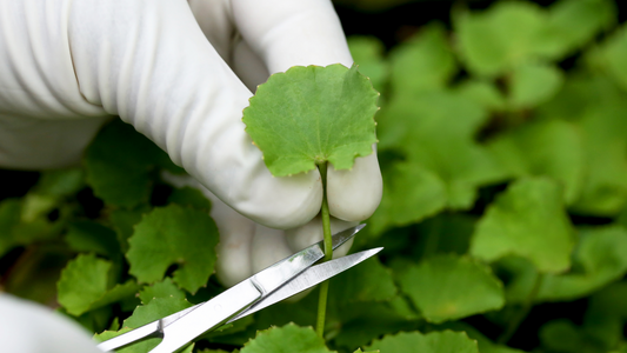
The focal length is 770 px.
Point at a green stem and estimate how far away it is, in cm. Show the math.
Pixel: (326, 253)
Edges: (322, 337), (326, 162)
Apparent span = √((326 - 322)² + (337 - 162)²) = 175 px
True span ≈ 4.4 cm
Depth = focal length × true span / apparent span = 770 × 4.4 / 175 = 19.4 cm
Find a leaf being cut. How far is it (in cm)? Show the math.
Pixel: (312, 118)
Edges: (247, 132), (375, 105)
Apparent span = √((375 - 247)² + (132 - 105)²) = 131 px
True span ≈ 3.2 cm
Depth = focal length × true span / apparent span = 770 × 3.2 / 131 = 18.8 cm
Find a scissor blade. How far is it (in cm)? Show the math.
Pixel: (309, 279)
Edges: (227, 322), (381, 247)
Apparent span = √((381 - 227)² + (322 - 247)²) = 171 px
True span ≈ 4.3 cm
Depth = focal length × true span / apparent span = 770 × 4.3 / 171 = 19.4 cm
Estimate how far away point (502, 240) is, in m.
0.243
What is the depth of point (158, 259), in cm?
21.6
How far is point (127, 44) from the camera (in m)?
0.199
